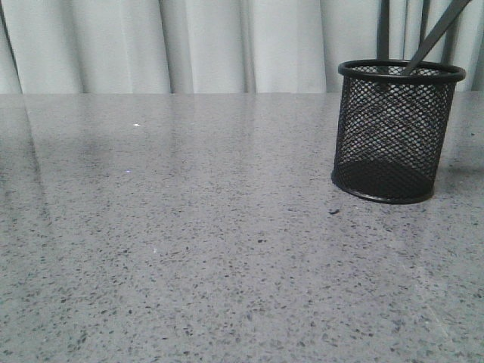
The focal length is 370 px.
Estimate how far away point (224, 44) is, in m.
0.643
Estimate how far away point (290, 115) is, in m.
0.680
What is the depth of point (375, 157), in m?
0.278
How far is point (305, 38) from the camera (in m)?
0.629
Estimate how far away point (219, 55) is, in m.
0.648
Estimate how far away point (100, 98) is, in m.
0.711
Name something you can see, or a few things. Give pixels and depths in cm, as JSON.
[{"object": "black mesh pen bucket", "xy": [392, 113], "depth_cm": 26.1}, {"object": "grey curtain backdrop", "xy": [47, 46], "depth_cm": 63.7}]
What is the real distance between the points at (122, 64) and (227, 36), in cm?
20.7
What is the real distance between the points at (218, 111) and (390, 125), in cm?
45.6
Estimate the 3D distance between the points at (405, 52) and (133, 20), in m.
0.474
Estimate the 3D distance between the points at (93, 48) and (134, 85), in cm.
11.2
